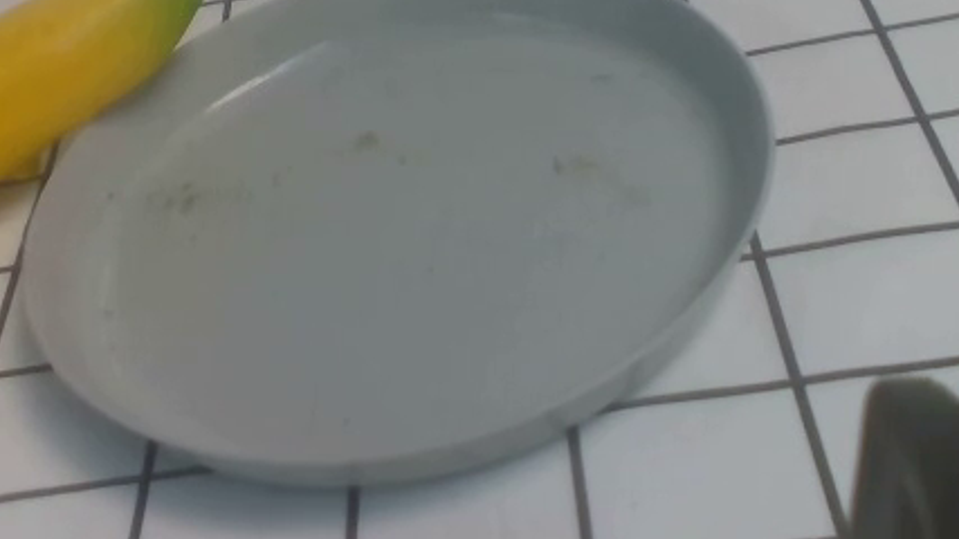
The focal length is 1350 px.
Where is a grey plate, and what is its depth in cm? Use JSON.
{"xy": [427, 203], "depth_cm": 34.2}
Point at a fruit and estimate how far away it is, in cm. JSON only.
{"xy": [72, 50], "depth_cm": 36.6}
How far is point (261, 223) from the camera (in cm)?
34.9
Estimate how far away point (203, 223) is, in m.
0.35
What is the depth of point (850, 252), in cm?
30.6
